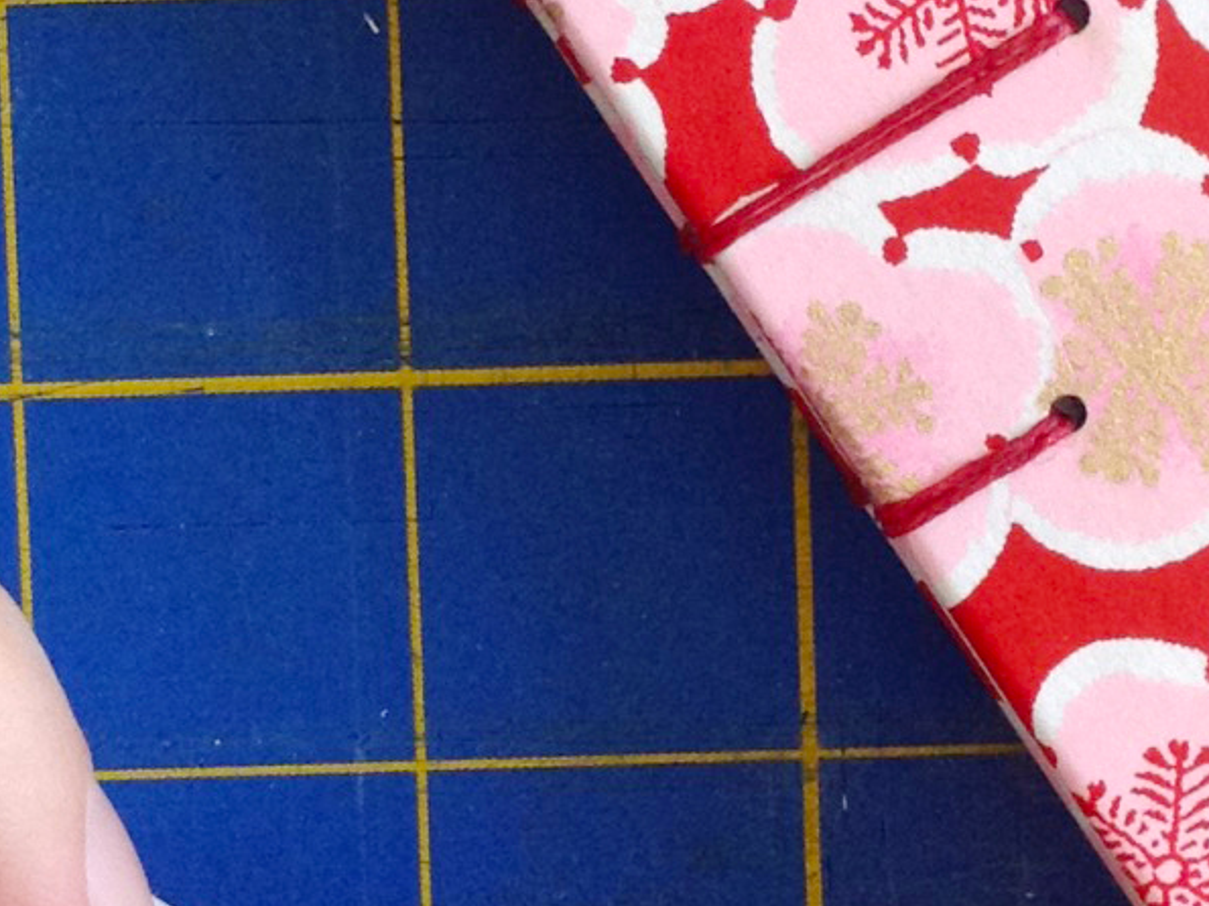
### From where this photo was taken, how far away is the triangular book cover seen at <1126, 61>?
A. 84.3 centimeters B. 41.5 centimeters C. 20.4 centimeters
C

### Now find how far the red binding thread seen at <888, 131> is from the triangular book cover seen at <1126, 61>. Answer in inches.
0.6 inches

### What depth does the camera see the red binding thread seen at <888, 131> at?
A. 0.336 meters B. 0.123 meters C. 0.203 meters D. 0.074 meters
C

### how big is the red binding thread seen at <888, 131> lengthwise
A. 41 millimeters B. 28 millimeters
B

